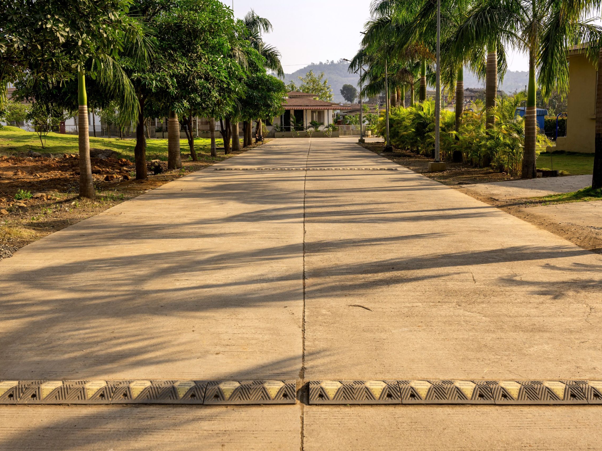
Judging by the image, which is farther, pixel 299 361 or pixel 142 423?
pixel 299 361

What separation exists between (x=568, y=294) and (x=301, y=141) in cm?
5074

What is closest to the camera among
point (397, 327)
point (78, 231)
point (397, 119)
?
point (397, 327)

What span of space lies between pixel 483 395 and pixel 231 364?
1.82 meters

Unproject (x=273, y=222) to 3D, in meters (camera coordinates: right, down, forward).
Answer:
(-0.50, -0.06, 10.60)

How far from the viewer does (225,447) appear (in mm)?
3368

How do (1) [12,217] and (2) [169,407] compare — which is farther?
(1) [12,217]

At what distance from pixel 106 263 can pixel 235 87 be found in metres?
10.8

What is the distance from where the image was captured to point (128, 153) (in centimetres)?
3019

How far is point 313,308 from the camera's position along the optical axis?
5742 mm

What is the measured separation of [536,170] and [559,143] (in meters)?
10.8

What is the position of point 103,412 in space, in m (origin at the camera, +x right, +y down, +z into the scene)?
(-1.27, 1.20, 3.79)

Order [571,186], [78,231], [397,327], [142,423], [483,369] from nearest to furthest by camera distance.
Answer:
[142,423], [483,369], [397,327], [78,231], [571,186]

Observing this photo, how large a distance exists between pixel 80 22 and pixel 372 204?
686 cm

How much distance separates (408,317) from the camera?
5412 millimetres

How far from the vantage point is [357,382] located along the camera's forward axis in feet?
13.4

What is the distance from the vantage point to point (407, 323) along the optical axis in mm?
5272

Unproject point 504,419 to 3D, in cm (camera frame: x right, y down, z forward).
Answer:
(128, 123, 369)

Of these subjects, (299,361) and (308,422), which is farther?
(299,361)

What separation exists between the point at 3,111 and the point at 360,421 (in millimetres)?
17830

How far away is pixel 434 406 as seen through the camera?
385 centimetres

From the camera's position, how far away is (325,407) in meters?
3.85

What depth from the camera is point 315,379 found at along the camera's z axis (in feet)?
13.7
